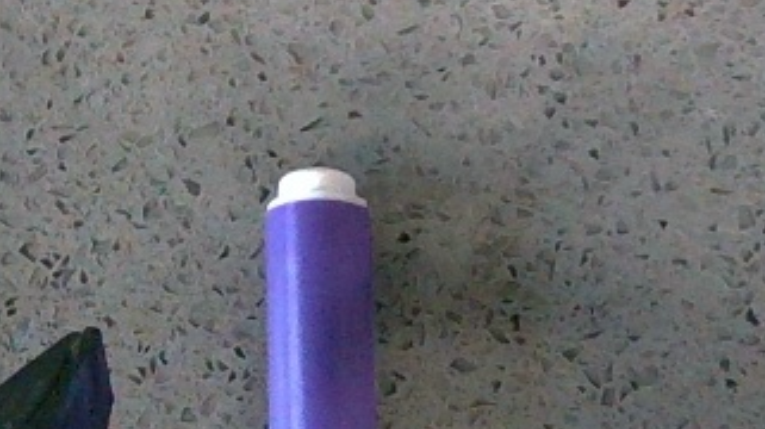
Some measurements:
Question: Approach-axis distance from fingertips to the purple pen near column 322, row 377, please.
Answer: about 24 mm

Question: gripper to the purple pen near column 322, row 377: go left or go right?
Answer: left

